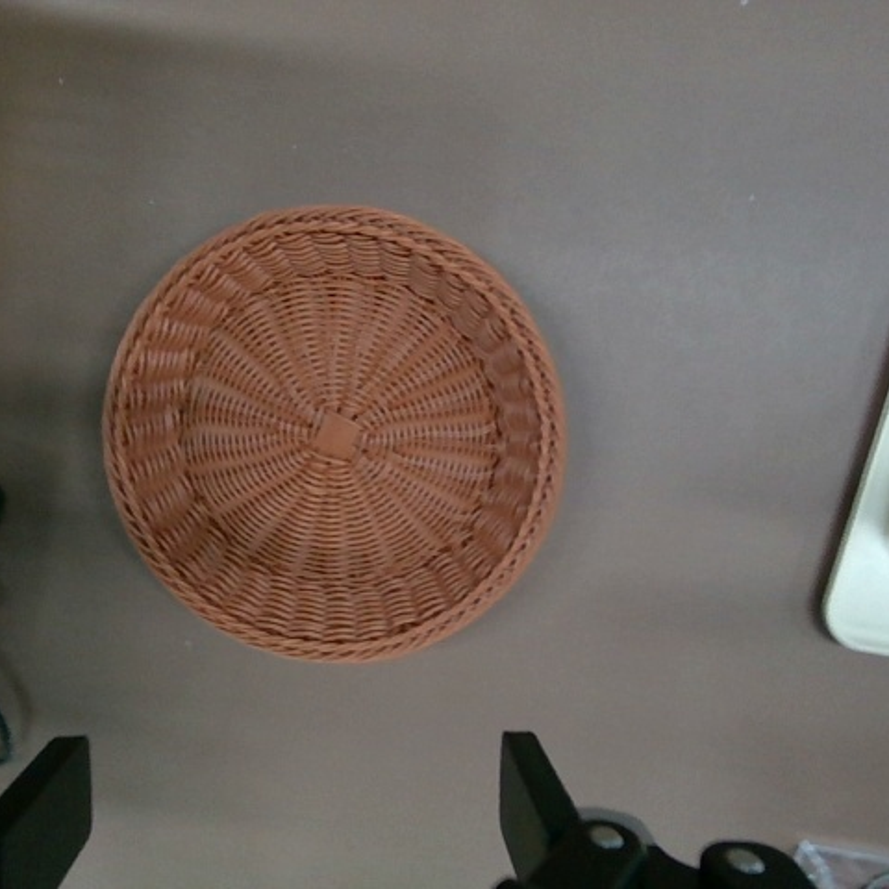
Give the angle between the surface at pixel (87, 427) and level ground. 0°
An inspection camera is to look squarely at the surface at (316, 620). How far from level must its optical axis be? 34°
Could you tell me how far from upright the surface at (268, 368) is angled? 88°
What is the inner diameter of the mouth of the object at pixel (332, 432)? 27.3 centimetres
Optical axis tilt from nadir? 10°
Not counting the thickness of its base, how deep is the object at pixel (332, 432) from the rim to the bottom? 4.8 centimetres
